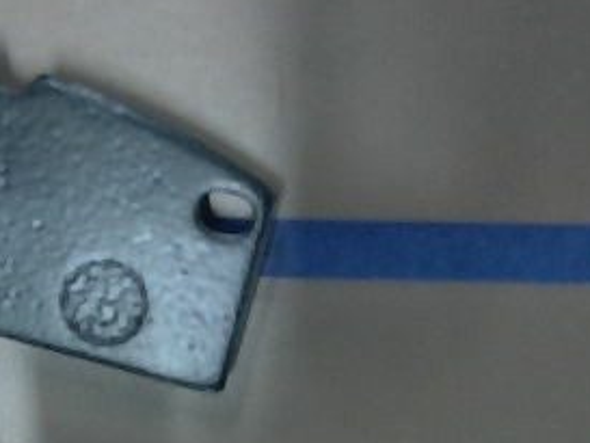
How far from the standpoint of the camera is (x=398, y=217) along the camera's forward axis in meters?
0.17

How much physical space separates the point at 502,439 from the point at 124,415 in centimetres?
6.5

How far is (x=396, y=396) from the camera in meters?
0.17

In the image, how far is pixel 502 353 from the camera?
169mm

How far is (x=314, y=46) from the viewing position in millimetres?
165

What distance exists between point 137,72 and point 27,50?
1.8 centimetres

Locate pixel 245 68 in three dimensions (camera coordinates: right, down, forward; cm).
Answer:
(-0.8, -2.5, 16.5)

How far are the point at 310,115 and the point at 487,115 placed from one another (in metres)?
0.03

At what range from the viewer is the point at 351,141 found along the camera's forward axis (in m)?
0.17

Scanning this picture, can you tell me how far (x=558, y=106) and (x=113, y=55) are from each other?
0.07m

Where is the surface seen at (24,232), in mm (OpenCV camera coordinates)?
(-43, 2, 158)

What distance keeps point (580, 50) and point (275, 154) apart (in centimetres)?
5.2

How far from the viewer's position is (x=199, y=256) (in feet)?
0.52

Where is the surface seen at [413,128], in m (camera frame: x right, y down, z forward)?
(0.019, -0.015, 0.166)

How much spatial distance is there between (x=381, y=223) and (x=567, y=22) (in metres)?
0.04

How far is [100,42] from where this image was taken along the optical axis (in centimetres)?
16.5

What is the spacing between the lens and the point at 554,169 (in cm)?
16.7

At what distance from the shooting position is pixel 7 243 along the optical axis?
0.16 m
